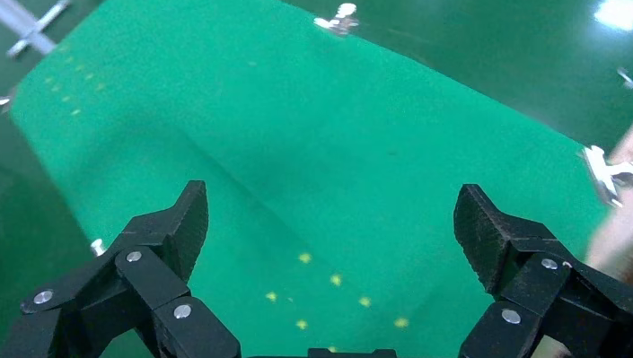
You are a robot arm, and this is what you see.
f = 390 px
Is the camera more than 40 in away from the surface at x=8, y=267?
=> yes
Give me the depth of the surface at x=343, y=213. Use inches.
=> 22.5 in
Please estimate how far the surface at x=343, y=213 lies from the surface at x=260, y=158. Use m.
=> 0.179 m
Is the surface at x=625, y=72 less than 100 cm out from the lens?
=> yes
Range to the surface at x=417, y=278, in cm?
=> 50.5 cm
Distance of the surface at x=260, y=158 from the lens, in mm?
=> 658 mm
